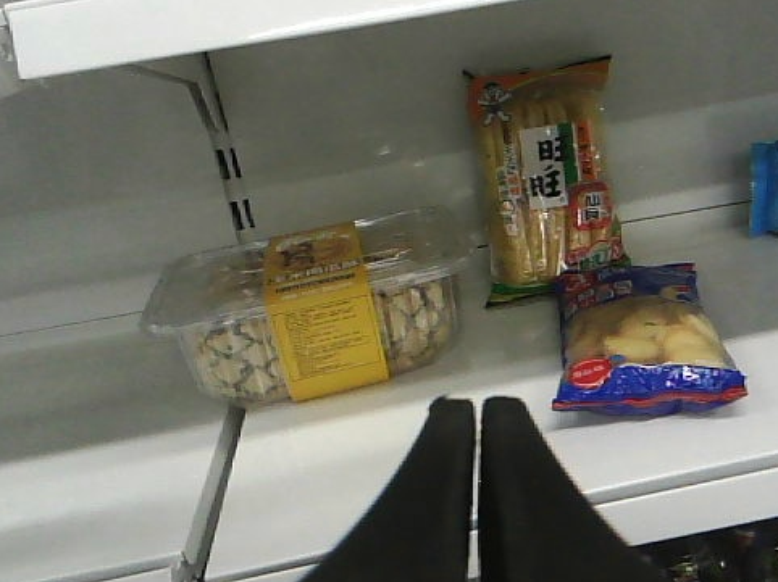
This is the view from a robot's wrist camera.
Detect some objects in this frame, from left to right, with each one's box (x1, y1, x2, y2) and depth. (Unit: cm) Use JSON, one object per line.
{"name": "clear plastic food container", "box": [140, 206, 468, 403], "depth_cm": 56.1}
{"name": "rice cracker bag", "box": [466, 56, 628, 306], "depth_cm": 68.5}
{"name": "blue snack bag", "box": [552, 263, 747, 416], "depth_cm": 52.1}

